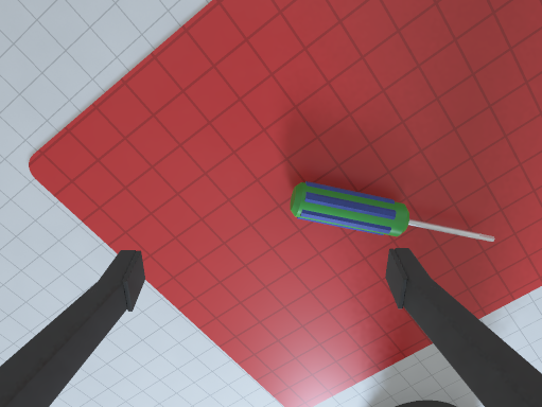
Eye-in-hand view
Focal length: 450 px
In camera coordinates, the screwdriver seen at <360, 211> has a depth of 241mm.
The camera is separated from the surface at <298, 159> by 248mm.
The surface at <51, 196> has a depth from the camera of 256mm.
The camera is separated from the surface at <98, 271> by 280mm.
